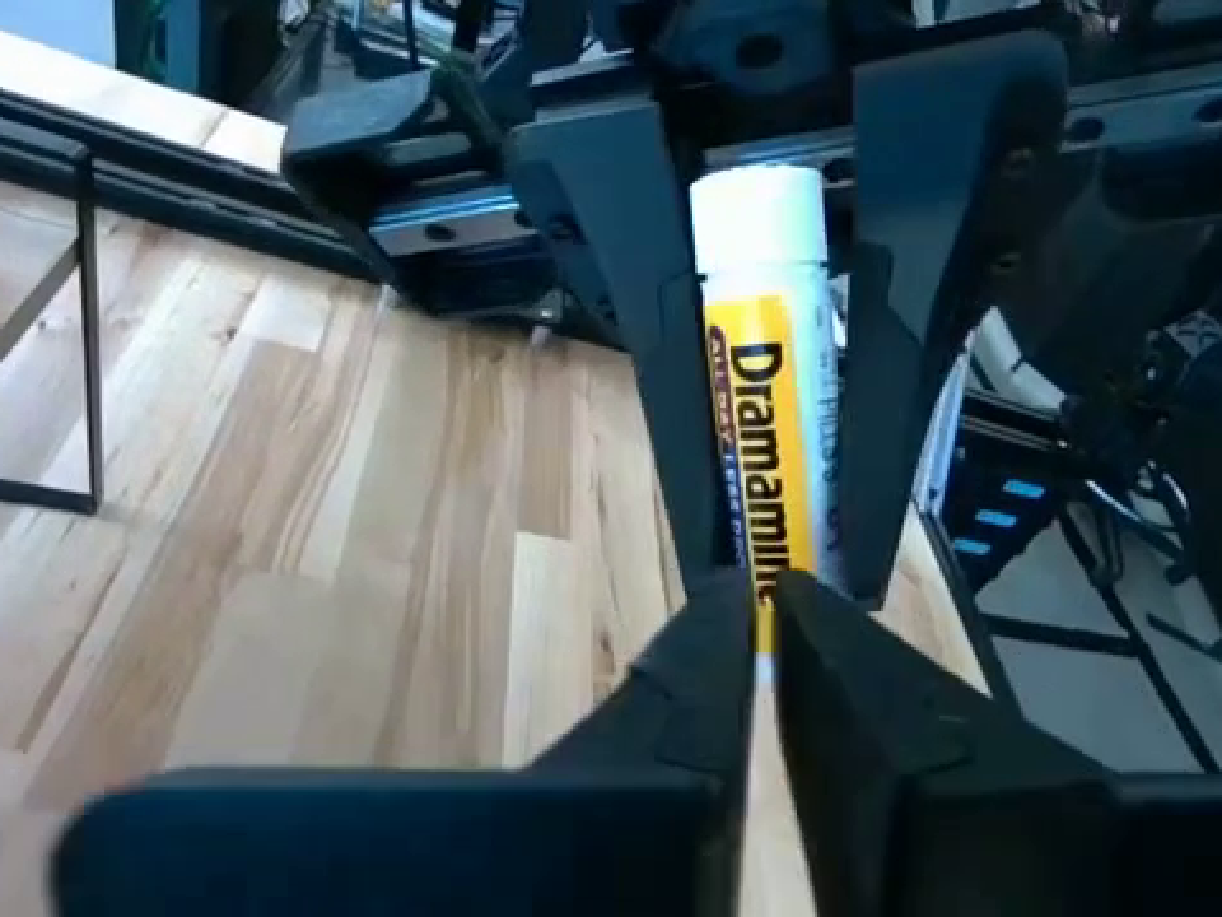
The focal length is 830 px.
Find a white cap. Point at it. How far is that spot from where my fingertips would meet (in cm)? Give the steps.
Where the fingertips would meet: at (776, 610), depth ≈ 11.0 cm
White cap: at (754, 202), depth ≈ 11.4 cm
Forward = object depth − fingertip depth = 11.4 − 11.0 = 0.4 cm
Right of the fingertips ≈ -0.3 cm
Down from the fingertips ≈ -5.5 cm
Distance = √(forward² + right² + down²) = √(0.4² + (-0.3)² + (-5.5)²) = 5.5 cm
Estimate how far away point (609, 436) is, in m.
0.56
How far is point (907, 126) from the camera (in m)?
0.13
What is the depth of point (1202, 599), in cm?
241.0
